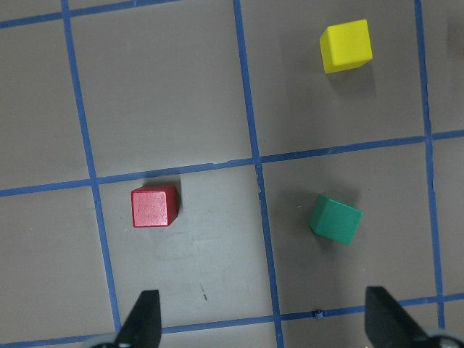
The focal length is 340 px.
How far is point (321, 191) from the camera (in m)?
0.479
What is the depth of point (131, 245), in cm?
49.5
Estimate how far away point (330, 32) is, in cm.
41.0
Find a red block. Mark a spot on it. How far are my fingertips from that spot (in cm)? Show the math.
Where the fingertips would meet: at (260, 295), depth ≈ 16.0 cm
Red block: at (154, 202), depth ≈ 43.6 cm
Ahead = object depth − fingertip depth = 43.6 − 16.0 = 27.6 cm
Right of the fingertips ≈ -11.6 cm
Down from the fingertips ≈ -2.2 cm
Total distance = √(ahead² + right² + down²) = √(27.6² + (-11.6)² + (-2.2)²) = 30.0 cm
